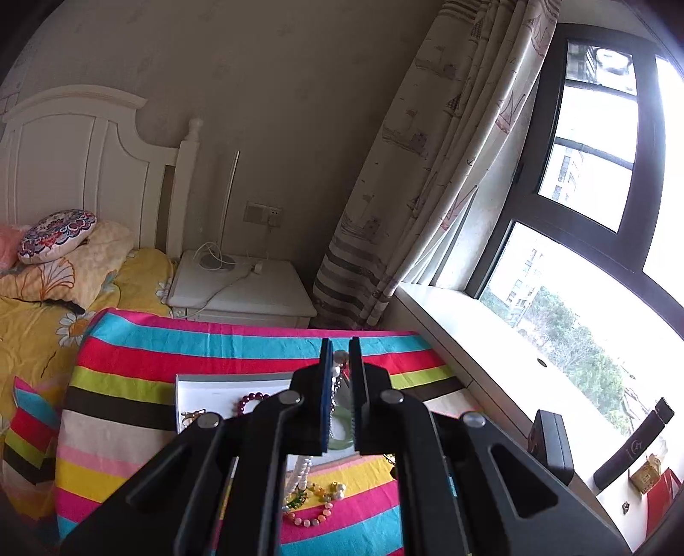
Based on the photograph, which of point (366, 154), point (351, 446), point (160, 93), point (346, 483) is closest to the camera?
point (346, 483)

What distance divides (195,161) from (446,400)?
114.0 cm

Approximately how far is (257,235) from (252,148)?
38.2cm

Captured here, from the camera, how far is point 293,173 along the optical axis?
3.396 ft

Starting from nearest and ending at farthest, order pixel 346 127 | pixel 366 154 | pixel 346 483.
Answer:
pixel 346 483, pixel 346 127, pixel 366 154

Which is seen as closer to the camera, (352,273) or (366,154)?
(352,273)

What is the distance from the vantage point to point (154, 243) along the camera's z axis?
894 mm

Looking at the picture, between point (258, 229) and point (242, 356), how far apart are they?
770mm

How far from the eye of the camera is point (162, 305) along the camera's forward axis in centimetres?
68.2

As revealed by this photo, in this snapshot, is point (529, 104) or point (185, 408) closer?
point (185, 408)

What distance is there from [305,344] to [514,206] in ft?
3.024

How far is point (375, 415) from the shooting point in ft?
0.257

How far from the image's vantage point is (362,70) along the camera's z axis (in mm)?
874

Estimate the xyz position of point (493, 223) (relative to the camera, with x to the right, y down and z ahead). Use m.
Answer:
(0.611, -0.234, 0.908)

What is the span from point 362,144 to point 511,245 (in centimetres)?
77.2

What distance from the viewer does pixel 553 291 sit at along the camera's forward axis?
28.64 inches

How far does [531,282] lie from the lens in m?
0.818

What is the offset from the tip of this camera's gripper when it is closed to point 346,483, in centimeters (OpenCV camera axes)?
(0.9, 24.3, 15.5)

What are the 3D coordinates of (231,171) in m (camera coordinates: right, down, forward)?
(-0.413, -0.415, 0.869)

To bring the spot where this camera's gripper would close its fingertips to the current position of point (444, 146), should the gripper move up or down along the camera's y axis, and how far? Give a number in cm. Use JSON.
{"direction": "up", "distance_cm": 45.0}

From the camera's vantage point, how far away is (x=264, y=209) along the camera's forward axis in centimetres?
106.8

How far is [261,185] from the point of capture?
1010 millimetres

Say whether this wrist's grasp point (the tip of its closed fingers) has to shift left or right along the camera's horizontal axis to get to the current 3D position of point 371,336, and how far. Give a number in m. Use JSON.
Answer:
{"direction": "right", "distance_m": 0.077}

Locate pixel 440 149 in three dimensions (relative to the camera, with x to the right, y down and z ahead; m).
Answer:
(0.316, -0.421, 0.723)

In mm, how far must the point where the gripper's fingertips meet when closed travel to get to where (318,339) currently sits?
446

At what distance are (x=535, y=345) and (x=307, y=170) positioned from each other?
115.7cm

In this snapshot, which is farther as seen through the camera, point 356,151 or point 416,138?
point 356,151
